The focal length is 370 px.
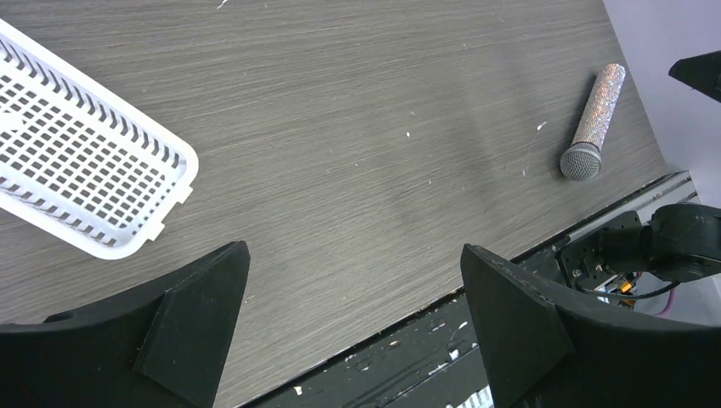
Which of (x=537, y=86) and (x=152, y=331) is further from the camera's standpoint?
(x=537, y=86)

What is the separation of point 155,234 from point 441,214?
29.8 cm

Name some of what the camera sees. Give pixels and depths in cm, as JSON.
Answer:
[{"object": "silver glitter microphone", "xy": [591, 127], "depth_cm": 52.7}]

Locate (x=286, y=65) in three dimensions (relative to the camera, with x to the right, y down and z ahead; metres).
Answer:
(-0.078, -0.147, 0.387)

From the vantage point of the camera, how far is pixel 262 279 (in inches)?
13.39

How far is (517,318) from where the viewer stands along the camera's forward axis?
97 millimetres

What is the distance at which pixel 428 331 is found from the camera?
1.318 ft

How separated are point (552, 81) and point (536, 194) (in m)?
0.19

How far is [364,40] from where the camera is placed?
43.3cm

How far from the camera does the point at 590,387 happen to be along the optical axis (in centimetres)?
6.7

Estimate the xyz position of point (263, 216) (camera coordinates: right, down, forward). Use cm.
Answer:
(-9.2, 1.1, 35.0)

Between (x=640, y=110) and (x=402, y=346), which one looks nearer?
(x=402, y=346)

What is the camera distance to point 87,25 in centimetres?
31.6

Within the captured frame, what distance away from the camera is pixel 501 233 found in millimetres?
469

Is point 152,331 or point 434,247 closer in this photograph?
point 152,331

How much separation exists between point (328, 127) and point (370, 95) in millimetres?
68

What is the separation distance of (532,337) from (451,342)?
0.35m

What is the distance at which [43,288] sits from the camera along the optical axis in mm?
274
